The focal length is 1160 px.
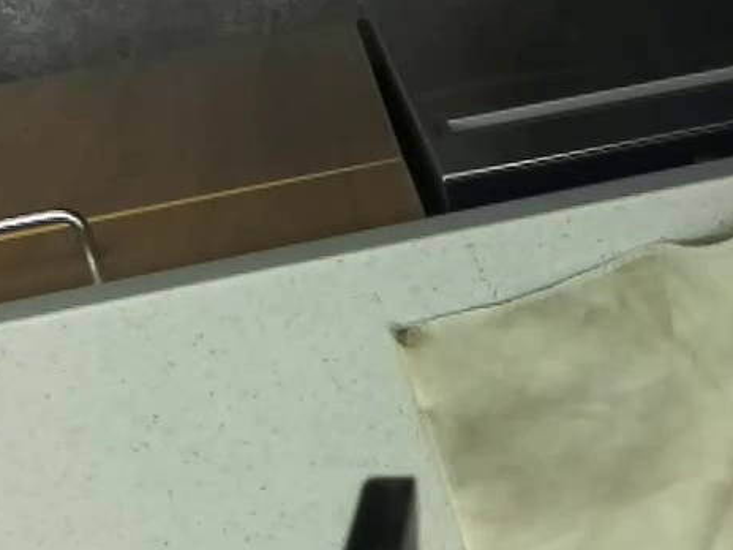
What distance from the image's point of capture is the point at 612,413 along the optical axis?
559 millimetres

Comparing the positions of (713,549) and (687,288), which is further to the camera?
(713,549)

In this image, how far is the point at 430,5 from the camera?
1209 mm

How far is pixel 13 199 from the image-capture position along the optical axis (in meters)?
0.81

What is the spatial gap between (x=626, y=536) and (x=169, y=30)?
3.227 ft

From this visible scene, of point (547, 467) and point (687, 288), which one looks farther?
point (547, 467)

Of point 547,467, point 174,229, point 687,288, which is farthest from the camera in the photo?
point 174,229

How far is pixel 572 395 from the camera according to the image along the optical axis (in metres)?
0.55

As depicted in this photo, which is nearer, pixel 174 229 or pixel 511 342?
pixel 511 342

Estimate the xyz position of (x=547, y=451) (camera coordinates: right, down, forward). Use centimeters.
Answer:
(9.0, 8.7, 56.4)

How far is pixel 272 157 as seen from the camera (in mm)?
787

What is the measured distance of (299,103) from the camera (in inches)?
36.58

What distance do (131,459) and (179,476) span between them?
0.02m

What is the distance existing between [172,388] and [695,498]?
267 millimetres

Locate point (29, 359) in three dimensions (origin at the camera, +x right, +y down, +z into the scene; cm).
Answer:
(-14.9, 3.9, 53.8)

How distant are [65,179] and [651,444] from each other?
46.6 centimetres

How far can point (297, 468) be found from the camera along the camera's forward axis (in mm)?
565

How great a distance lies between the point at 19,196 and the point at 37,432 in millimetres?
298

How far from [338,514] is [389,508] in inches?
17.32

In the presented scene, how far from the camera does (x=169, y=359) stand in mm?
541

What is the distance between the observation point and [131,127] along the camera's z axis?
970 mm

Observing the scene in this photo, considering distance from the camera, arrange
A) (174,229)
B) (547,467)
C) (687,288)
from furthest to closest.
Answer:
1. (174,229)
2. (547,467)
3. (687,288)

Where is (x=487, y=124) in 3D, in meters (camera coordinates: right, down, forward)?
(0.071, -0.087, 0.677)
